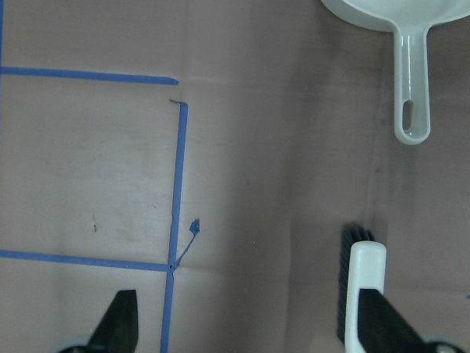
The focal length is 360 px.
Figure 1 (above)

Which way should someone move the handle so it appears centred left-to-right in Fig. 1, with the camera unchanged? left
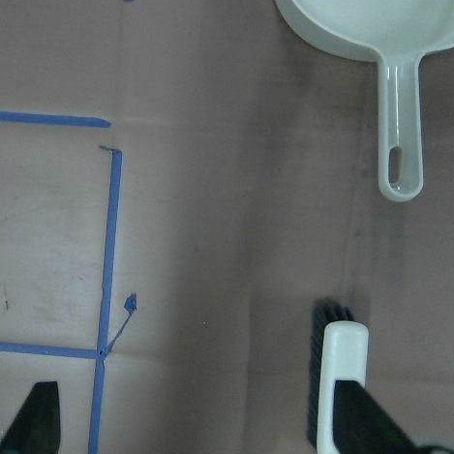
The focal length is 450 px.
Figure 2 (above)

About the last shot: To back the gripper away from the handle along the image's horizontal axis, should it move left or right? left
